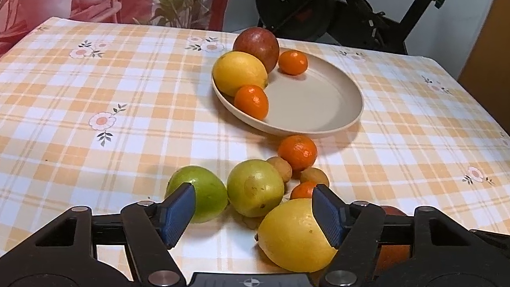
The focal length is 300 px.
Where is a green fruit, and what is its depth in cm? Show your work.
Location: (255, 184)
Endpoints: (256, 159), (256, 217)
Span in the image = 217 - 159 = 58 px
Real span: about 4.6 cm
Depth = focal length * real span / span in the image = 300 * 4.6 / 58 = 23.8 cm
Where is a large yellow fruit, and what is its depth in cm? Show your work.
Location: (234, 70)
Endpoints: (213, 79), (263, 65)
Span in the image = sqrt((263 - 213)^2 + (79 - 65)^2) = 52 px
Real span: about 5.9 cm
Depth = focal length * real span / span in the image = 300 * 5.9 / 52 = 34.0 cm
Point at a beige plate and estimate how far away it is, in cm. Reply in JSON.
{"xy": [317, 102], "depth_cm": 38.5}
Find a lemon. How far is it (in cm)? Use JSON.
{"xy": [293, 240], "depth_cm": 18.4}
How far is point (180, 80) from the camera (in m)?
0.384
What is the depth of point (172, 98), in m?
0.352
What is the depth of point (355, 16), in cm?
122.4
